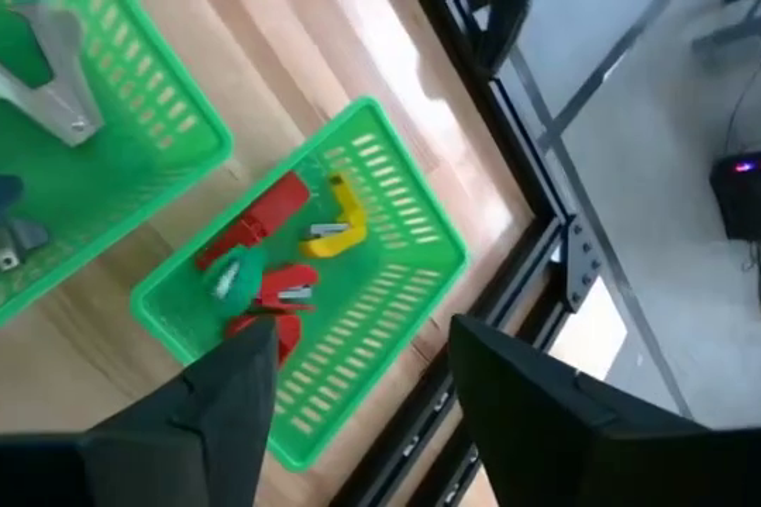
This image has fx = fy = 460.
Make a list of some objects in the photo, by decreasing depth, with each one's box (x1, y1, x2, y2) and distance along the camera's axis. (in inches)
green plastic basket: [132, 99, 468, 470]; 11.3 in
yellow stapler: [300, 173, 368, 258]; 10.8 in
red stapler: [225, 263, 318, 365]; 10.0 in
red stapler: [194, 172, 310, 270]; 9.7 in

